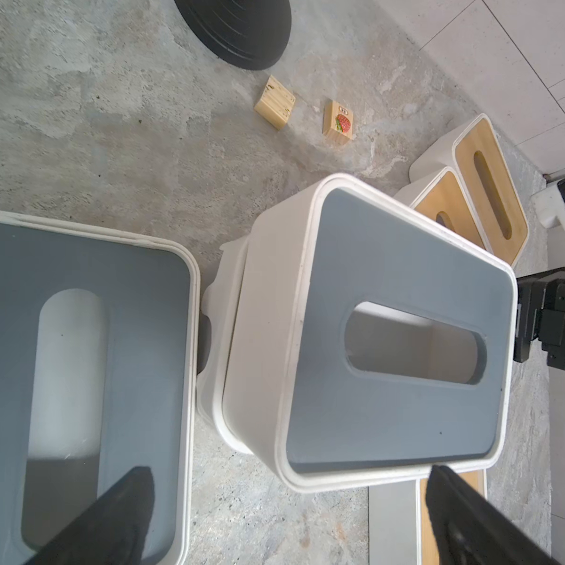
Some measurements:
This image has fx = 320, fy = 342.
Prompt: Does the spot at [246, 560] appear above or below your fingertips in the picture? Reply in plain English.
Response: The spot at [246, 560] appears below the fingertips in the picture.

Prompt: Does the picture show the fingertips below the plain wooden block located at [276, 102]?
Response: Yes.

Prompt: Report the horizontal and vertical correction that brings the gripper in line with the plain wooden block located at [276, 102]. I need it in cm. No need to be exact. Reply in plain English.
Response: Move 2 centimetres to the left and 11 centimetres up to align with the plain wooden block located at [276, 102].

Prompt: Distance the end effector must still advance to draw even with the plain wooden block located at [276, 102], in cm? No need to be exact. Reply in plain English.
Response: Around 27 centimetres to go.

